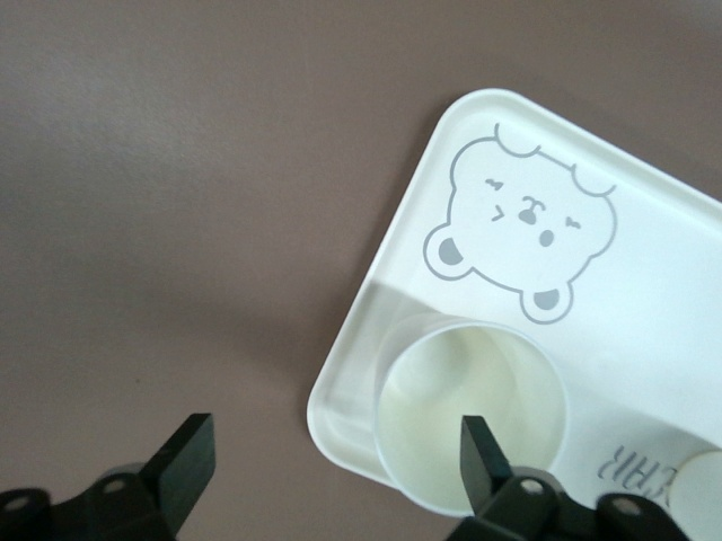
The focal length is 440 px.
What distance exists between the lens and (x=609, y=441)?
25.8cm

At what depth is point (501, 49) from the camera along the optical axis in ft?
0.783

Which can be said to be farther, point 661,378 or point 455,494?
point 661,378

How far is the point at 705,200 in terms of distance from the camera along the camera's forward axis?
0.238 m

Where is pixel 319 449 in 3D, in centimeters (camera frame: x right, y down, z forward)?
(-2.4, 9.3, 23.4)

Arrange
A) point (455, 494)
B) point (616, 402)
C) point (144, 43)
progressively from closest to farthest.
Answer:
point (455, 494), point (144, 43), point (616, 402)

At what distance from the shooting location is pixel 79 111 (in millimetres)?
227

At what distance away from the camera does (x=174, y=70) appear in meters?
0.229

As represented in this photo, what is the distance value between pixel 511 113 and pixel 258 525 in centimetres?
27.3

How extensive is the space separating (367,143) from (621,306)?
17.3cm

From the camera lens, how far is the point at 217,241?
0.778ft

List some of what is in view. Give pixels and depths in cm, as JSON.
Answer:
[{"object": "tray", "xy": [632, 293], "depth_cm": 25.1}]

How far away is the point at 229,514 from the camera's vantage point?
249mm

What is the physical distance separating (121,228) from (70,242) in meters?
0.028

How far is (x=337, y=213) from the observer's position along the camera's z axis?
0.787 feet

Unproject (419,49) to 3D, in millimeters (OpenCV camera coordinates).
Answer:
(30, -123, 236)

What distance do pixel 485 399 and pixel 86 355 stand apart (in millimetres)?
221

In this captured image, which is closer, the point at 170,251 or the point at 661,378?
the point at 170,251
